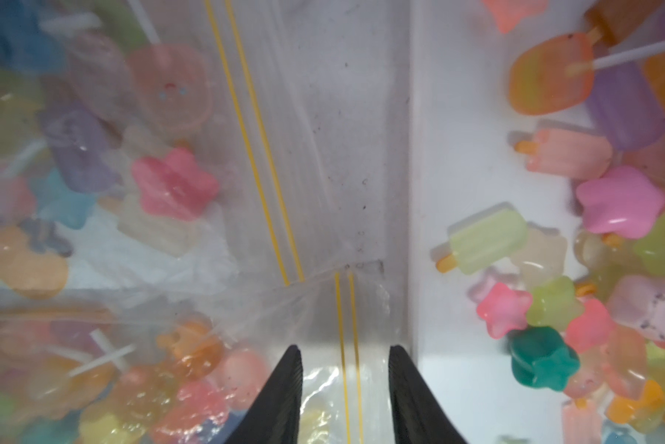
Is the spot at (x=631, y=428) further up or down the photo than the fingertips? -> down
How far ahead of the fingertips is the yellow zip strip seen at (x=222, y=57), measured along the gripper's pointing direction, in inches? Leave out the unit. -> 1.2
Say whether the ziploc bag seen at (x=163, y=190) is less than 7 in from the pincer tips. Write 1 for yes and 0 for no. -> 1
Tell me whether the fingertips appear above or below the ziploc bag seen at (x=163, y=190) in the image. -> below
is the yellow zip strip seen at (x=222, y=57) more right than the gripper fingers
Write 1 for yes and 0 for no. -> 0
